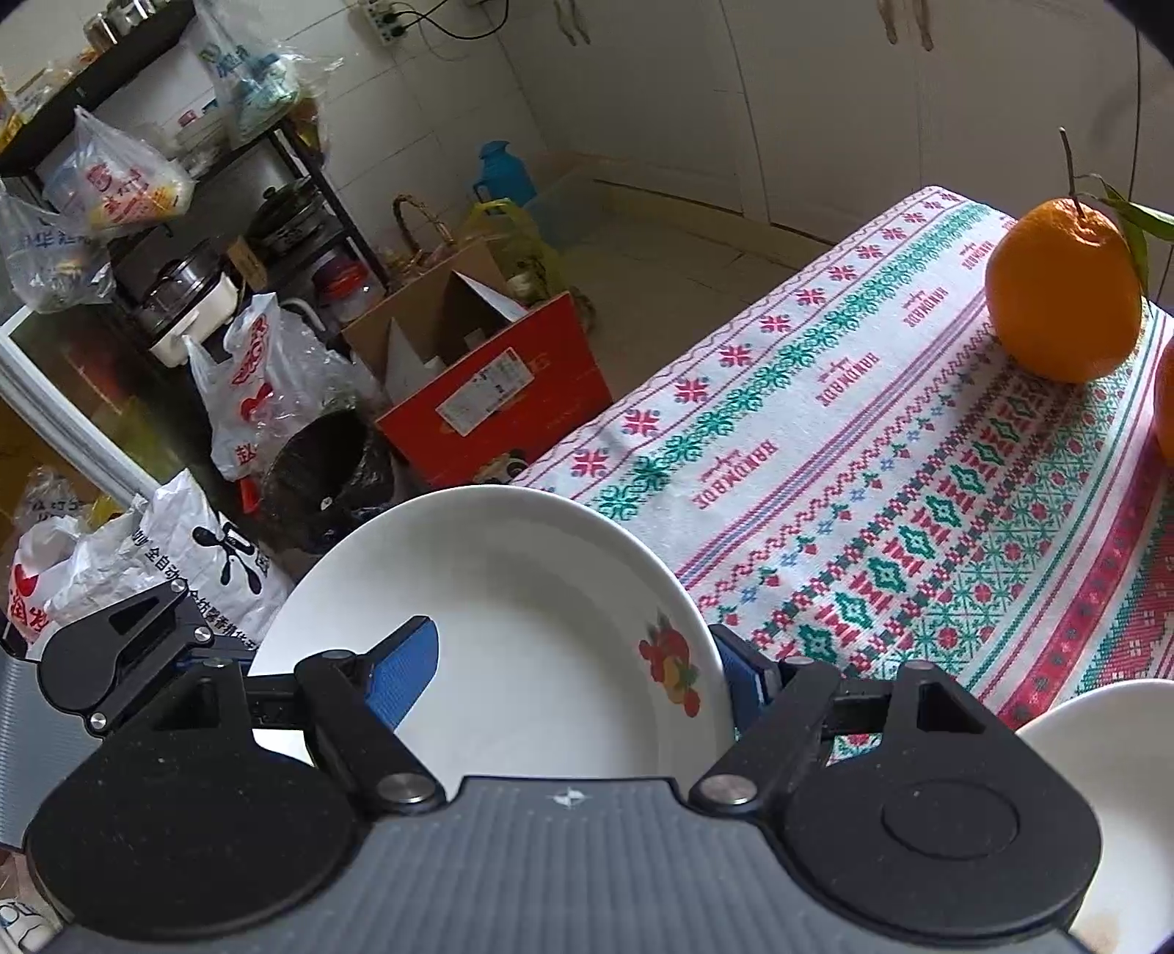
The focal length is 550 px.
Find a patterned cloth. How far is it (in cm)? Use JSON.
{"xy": [858, 488], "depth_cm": 18.1}
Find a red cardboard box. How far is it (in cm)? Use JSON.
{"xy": [507, 398], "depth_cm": 74.4}
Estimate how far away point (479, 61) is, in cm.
118.8
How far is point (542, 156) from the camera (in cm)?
146.2
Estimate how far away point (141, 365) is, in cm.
95.3
